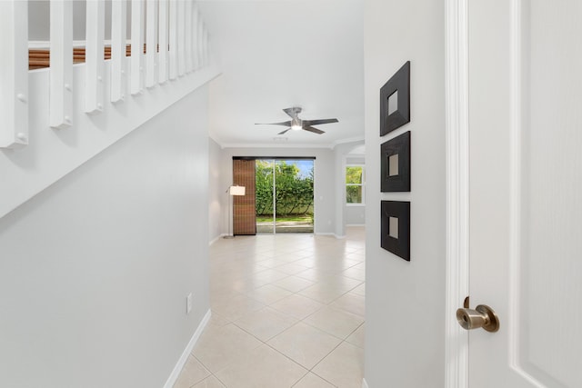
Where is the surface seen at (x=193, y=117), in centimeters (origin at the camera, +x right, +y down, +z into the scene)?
(-82, -64, 191)

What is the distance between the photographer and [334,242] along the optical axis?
590cm

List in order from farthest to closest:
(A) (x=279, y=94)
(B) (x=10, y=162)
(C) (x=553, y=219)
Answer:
1. (A) (x=279, y=94)
2. (B) (x=10, y=162)
3. (C) (x=553, y=219)

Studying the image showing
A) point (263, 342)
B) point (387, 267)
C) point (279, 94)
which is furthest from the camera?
point (279, 94)

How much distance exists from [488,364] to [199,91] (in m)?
2.42

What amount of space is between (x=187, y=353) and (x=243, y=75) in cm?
284

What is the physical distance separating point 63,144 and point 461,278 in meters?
1.24

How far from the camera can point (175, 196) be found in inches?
62.9

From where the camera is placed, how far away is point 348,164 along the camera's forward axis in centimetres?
828

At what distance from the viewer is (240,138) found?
592cm

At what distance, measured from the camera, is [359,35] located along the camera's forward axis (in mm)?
2025

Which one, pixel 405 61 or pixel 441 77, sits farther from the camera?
pixel 405 61

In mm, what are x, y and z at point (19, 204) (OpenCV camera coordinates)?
(-682, 27, 571)

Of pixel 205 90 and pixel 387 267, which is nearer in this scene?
pixel 387 267

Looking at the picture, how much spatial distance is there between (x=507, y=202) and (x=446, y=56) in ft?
1.46

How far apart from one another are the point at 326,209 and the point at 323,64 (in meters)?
4.83

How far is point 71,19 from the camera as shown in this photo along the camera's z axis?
692 millimetres

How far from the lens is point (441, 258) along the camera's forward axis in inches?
29.7

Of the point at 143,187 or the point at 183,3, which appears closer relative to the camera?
the point at 143,187

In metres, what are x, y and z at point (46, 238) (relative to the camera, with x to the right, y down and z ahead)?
(-0.75, 0.14, 0.70)

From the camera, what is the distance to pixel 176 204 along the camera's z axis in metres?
1.61

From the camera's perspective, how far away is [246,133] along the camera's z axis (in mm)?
5383

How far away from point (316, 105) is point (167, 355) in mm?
3568
